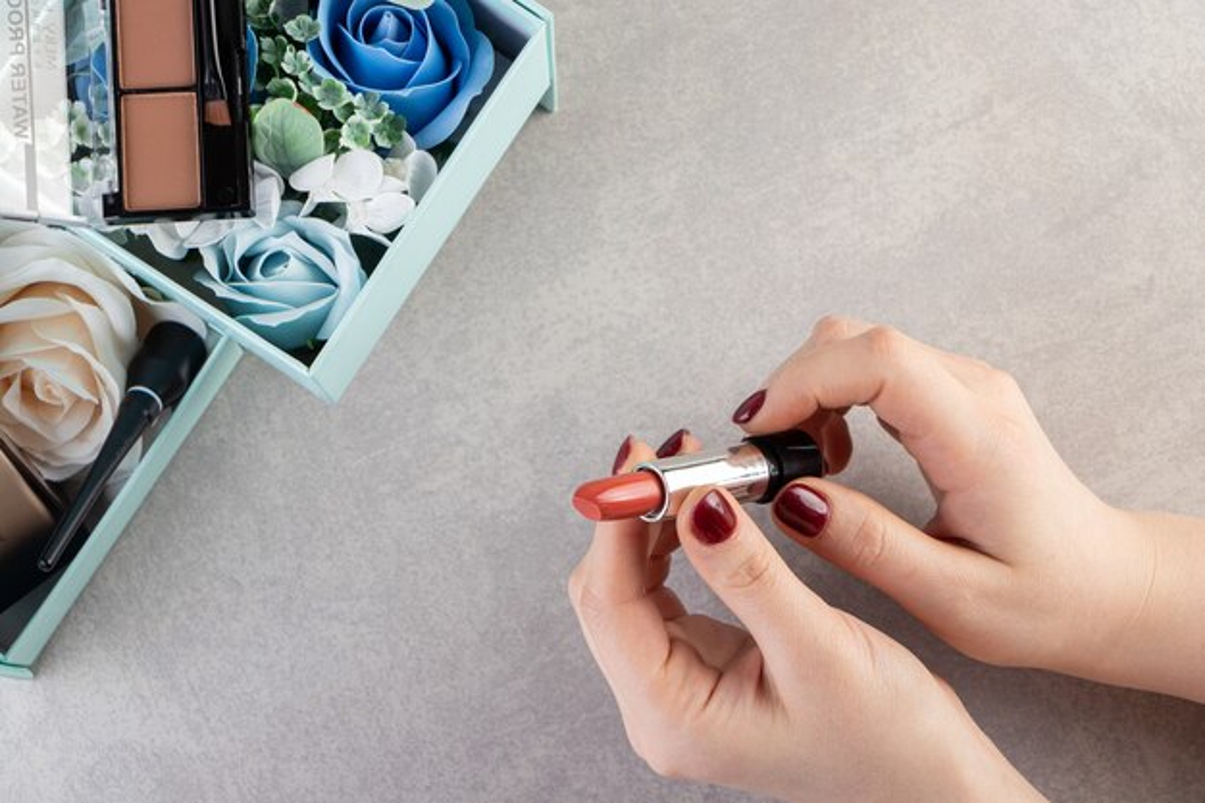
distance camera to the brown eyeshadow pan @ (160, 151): 0.58 m
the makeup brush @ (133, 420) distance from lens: 0.61 m
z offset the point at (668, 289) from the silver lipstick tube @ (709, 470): 0.14 m
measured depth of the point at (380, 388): 0.66 m
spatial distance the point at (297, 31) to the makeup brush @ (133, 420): 0.15 m
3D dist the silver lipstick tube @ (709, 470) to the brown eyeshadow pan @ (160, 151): 0.22 m
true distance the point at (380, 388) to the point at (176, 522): 0.09 m
